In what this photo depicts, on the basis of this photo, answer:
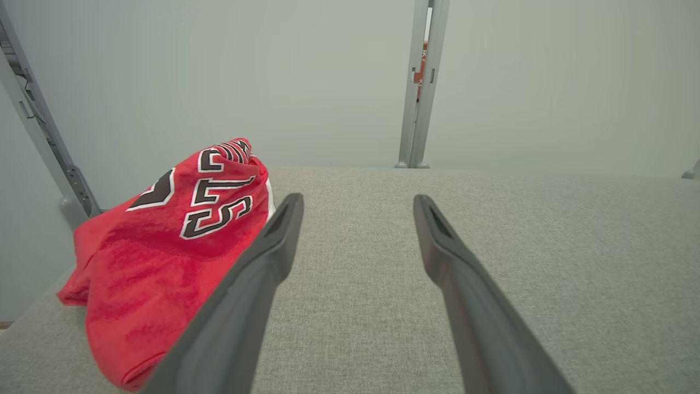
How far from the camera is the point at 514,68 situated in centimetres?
67.1

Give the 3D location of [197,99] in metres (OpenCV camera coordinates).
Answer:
(-0.404, -0.233, 0.697)

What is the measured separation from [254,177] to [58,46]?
2.606 ft

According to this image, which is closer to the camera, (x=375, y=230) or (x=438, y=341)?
(x=438, y=341)

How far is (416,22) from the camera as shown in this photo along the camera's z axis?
2.047ft

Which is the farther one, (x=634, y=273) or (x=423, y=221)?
(x=634, y=273)

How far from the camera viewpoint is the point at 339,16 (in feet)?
2.02

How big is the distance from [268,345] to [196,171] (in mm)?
152

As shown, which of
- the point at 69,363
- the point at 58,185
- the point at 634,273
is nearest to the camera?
the point at 69,363

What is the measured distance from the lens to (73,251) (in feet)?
1.96

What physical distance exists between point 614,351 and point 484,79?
65.9 centimetres

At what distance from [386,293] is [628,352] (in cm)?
18.9

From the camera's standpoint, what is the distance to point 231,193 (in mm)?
248

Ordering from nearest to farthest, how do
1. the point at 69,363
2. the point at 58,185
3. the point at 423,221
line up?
the point at 423,221
the point at 69,363
the point at 58,185

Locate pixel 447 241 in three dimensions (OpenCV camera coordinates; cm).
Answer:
(2.9, 1.6, 8.0)

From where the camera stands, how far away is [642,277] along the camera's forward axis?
0.25 meters

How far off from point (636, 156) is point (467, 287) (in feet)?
3.77

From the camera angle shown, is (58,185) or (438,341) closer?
(438,341)

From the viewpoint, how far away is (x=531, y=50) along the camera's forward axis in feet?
2.13

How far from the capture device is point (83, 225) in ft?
0.77

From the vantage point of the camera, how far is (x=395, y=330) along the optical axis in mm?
207

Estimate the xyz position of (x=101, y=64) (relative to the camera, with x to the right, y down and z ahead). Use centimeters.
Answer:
(-63.0, -31.4, 64.4)

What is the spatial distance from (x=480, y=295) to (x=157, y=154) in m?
0.93
